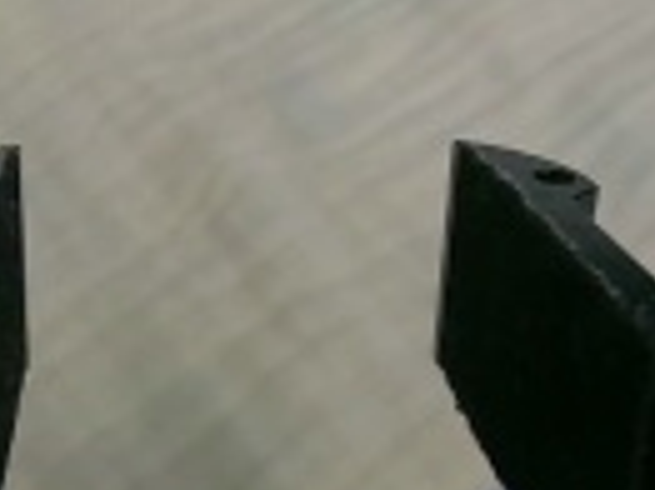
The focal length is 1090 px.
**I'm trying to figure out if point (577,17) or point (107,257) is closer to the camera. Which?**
Point (107,257)

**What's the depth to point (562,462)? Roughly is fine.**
4 inches

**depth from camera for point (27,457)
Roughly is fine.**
7 inches

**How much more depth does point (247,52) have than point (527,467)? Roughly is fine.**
5 inches

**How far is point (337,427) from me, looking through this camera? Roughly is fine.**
7 inches

